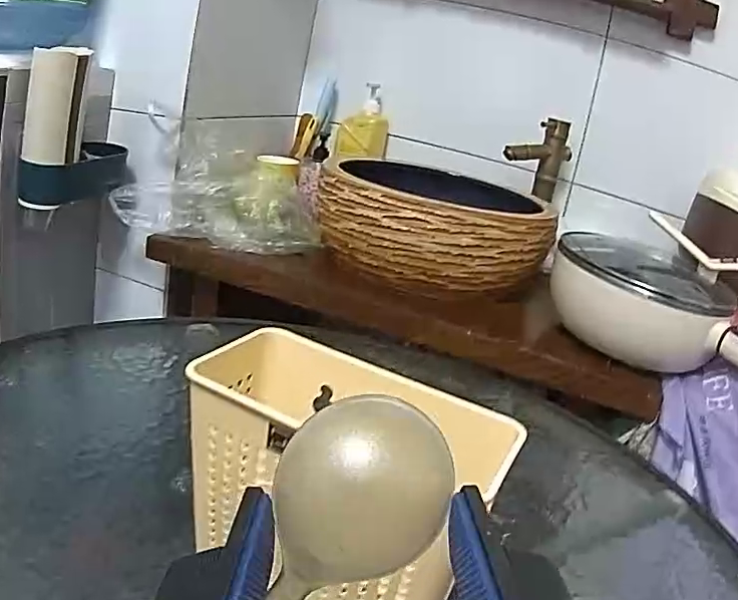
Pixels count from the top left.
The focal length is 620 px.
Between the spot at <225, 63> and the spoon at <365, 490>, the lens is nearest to the spoon at <365, 490>.
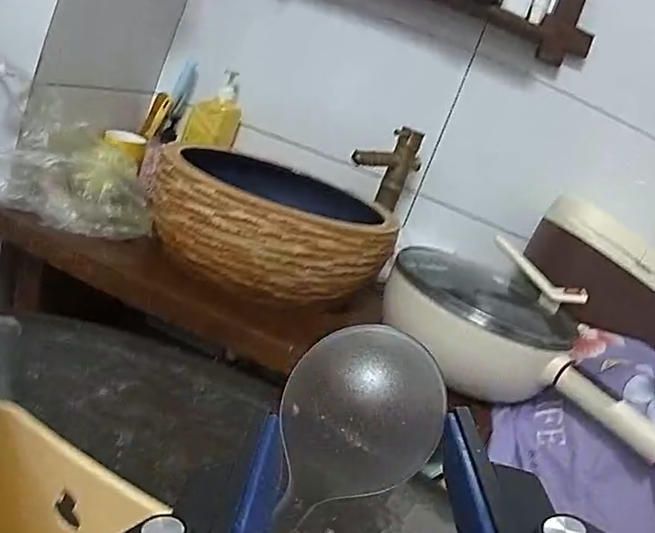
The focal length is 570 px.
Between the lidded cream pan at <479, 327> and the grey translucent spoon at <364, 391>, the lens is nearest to the grey translucent spoon.
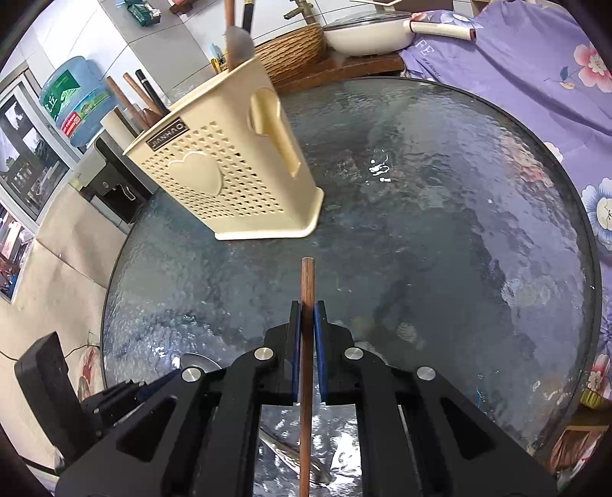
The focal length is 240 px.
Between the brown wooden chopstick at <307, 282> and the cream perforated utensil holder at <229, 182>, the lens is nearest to the brown wooden chopstick.
